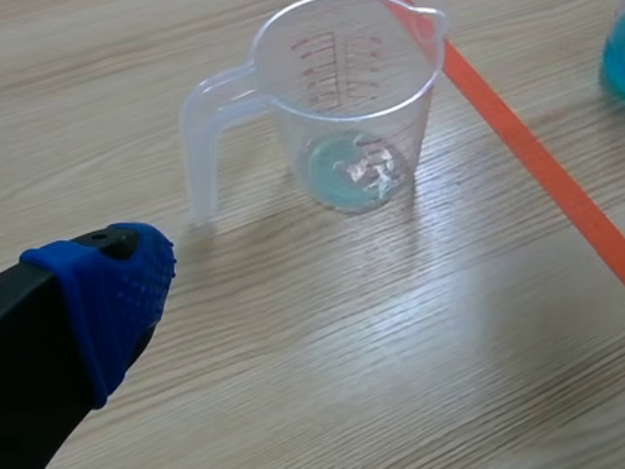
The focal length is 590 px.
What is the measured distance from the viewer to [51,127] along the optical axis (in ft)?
1.322

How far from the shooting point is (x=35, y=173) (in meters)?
0.381

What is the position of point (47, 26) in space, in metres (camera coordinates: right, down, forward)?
(-0.203, -0.160, 0.464)

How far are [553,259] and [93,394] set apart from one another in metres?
0.276

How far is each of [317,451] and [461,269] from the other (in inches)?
4.77

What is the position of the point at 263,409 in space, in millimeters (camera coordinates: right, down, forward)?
(-23, 84, 287)

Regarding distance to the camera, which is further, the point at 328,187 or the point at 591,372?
the point at 328,187

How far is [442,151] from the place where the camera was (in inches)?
14.33

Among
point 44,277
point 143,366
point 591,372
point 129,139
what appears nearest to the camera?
point 44,277

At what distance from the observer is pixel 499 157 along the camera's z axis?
35.8 cm

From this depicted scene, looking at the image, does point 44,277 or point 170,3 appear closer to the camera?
point 44,277

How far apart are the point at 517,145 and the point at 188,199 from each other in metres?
0.206

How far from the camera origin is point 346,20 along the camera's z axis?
0.319m

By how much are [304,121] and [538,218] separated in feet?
0.498

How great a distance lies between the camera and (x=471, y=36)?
16.68 inches

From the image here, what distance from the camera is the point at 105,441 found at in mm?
285

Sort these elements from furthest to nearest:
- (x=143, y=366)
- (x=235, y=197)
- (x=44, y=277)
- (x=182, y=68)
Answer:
(x=182, y=68) → (x=235, y=197) → (x=143, y=366) → (x=44, y=277)

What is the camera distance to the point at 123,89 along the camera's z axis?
0.419 meters

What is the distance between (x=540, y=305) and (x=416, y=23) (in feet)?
0.526

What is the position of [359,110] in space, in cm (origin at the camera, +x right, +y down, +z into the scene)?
(3.0, -7.7, 36.5)

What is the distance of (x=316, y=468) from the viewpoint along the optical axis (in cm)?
27.0

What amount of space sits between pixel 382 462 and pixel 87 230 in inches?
8.36

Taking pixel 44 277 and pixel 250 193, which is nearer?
pixel 44 277
